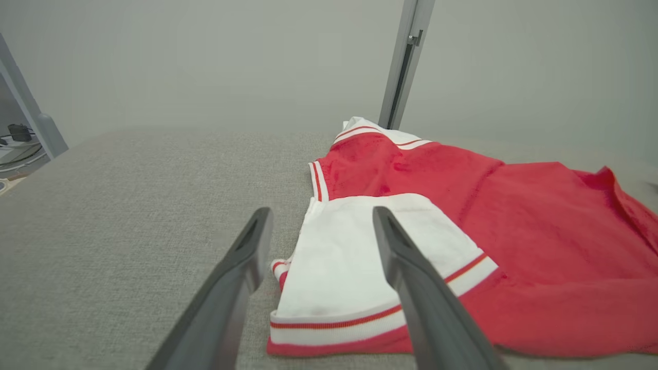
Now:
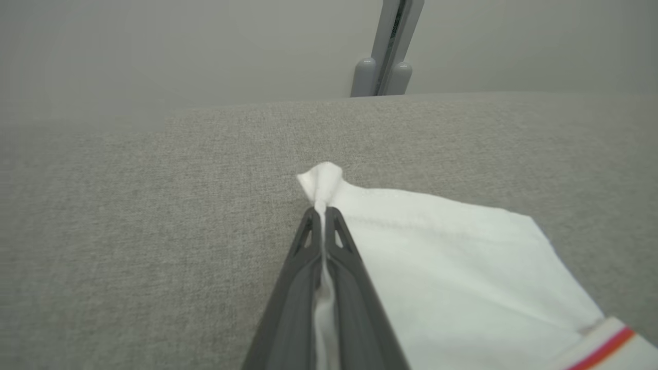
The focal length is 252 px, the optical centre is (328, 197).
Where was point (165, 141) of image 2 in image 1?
[300, 132]
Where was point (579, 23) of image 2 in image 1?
[542, 112]
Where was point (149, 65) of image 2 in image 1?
[264, 126]
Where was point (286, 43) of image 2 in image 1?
[343, 120]
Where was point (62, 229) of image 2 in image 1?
[273, 143]
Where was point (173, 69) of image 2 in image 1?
[276, 130]
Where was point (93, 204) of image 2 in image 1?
[281, 140]
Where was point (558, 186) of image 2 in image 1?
hidden
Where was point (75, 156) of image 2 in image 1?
[269, 132]
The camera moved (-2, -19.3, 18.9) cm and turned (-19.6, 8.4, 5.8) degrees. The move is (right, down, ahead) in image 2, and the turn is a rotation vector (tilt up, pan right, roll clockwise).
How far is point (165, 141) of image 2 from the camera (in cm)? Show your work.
In image 1: (300, 132)
Lens distortion: small
Corrected for the turn = (300, 132) rotated by (19.6, -8.4, -5.8) degrees = (240, 29)
Parallax in y = 29 - 141 = -112 px
Pixels from centre = 29 - 197 = -168 px
Depth = (focal length · move down - pixels from centre · move ahead) / parallax = (252 · (-19.3) - (-168) · 18.9) / (-112) = (-4863.6 - (-3175.2)) / (-112) = -1688.4 / (-112) = 15.1 cm
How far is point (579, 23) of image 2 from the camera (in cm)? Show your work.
In image 1: (542, 112)
Lens distortion: too large to triangulate
Estimated depth ≈ 46.2 cm
